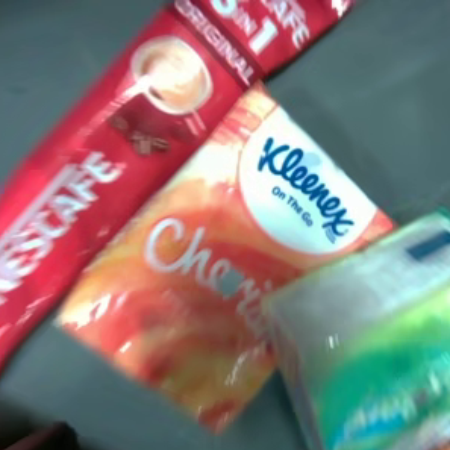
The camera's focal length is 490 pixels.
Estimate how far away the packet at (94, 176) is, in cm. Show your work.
Actual size: about 2.8 cm
Edges: (50, 134), (132, 214)
Size in pixels = sqrt((132 - 50)^2 + (214 - 134)^2) = 115 px
Depth = focal length * actual size / size in pixels = 490 * 2.8 / 115 = 11.9 cm
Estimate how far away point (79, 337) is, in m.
0.142
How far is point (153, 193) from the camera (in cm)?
13.3
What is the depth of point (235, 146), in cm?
12.8
